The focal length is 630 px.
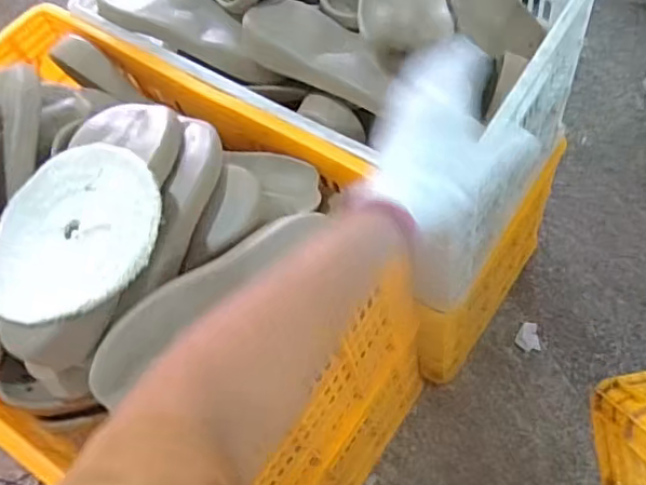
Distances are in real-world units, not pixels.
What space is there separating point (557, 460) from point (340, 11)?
1.02 m

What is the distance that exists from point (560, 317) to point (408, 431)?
0.45m

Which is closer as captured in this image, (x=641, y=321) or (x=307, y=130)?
(x=307, y=130)

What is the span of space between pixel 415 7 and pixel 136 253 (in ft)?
1.50

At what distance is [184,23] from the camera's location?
3.111ft

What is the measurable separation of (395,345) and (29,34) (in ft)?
2.43

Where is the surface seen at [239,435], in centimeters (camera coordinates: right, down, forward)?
(-4.4, 10.5, 34.5)

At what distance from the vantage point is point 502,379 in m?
1.40

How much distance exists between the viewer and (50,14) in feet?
3.33

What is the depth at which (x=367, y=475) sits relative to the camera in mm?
1352

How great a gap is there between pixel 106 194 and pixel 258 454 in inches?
15.41

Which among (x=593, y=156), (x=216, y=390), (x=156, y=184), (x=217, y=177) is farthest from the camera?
(x=593, y=156)

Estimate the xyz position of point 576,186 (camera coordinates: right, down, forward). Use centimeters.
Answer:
(68.9, -15.2, 163.5)

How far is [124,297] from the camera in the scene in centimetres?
63.3

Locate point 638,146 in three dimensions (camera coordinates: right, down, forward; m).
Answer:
(0.873, -0.265, 1.643)

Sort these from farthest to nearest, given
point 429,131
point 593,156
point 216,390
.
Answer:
1. point 593,156
2. point 429,131
3. point 216,390

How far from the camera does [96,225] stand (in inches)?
25.75

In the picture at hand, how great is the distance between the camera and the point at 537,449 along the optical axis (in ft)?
4.35

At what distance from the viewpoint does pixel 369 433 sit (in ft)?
3.95

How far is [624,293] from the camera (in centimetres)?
145.2

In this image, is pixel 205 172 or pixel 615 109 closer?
pixel 205 172

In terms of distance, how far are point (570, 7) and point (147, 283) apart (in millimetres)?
645

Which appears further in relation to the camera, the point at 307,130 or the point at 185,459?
the point at 307,130
